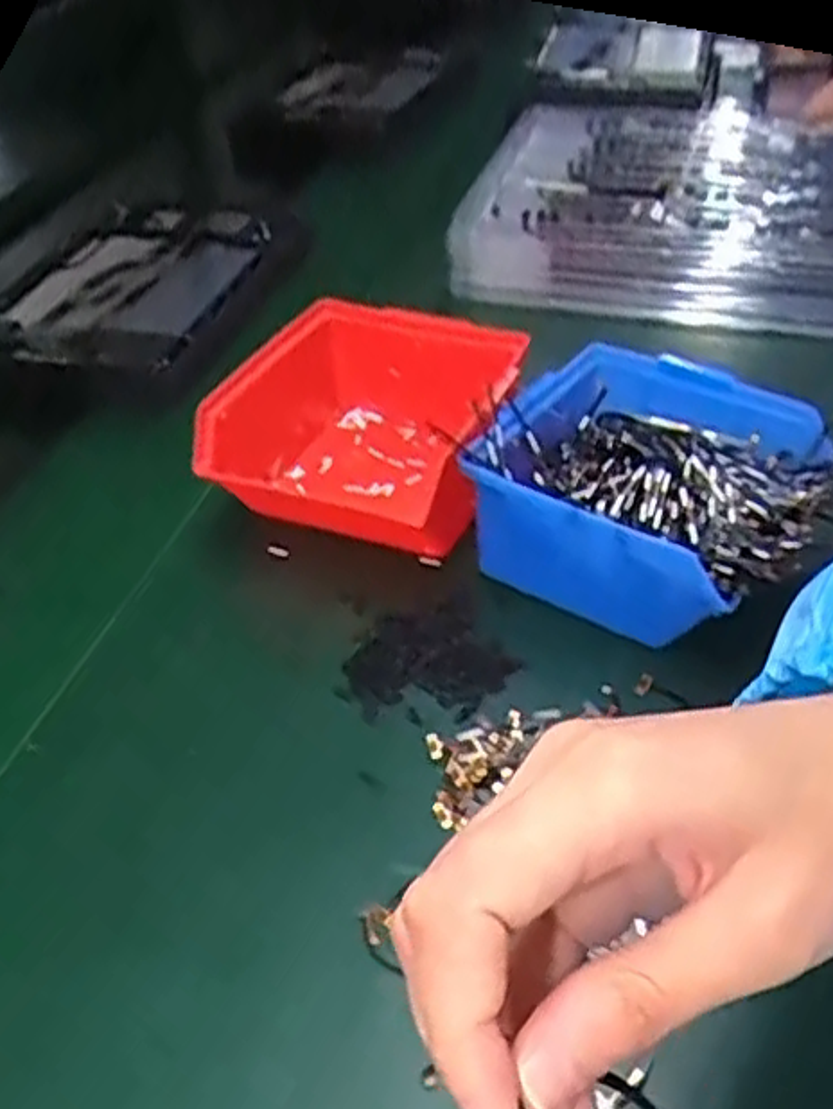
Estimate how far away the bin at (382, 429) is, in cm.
51.2
